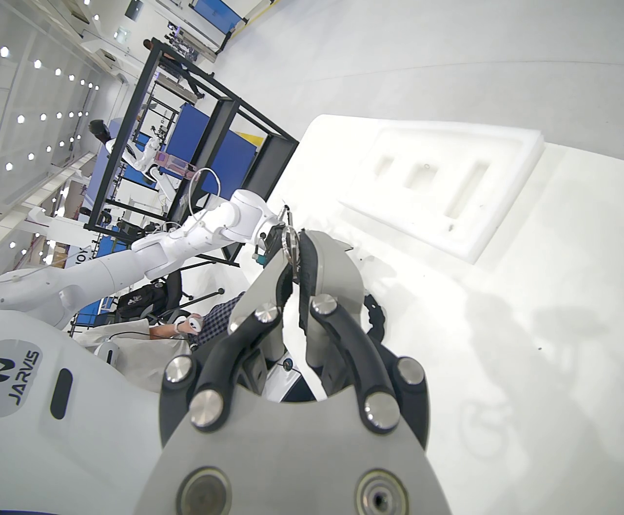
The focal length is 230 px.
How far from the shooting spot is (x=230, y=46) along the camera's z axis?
15.932 ft

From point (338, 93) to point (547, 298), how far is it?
2002mm

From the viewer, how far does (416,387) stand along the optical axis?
6.5 cm

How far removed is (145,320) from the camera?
103.5 cm

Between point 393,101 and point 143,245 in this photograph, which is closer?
point 143,245

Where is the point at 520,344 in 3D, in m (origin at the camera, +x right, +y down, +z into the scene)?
(0.288, 0.128, 0.284)

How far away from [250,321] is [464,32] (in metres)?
1.841

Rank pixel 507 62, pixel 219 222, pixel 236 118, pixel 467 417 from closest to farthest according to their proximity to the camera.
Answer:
pixel 467 417
pixel 219 222
pixel 507 62
pixel 236 118

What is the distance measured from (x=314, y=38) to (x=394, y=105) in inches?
68.32

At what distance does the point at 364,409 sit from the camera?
2.26 inches

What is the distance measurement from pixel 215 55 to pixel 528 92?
6330mm

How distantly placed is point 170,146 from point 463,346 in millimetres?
2247

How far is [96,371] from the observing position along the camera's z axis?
321 mm

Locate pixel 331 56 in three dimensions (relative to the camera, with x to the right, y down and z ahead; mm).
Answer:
(265, -1721, 2026)

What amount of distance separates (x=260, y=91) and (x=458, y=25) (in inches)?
98.71

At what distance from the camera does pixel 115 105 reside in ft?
16.515

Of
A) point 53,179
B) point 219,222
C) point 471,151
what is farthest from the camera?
point 53,179

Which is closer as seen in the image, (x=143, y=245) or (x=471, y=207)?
(x=471, y=207)

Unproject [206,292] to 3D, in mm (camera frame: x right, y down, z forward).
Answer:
(-1009, 475, 2441)

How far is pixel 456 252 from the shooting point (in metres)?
0.334

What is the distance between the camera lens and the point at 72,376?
0.284 metres

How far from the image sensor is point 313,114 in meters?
1.960

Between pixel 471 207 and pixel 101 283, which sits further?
pixel 101 283
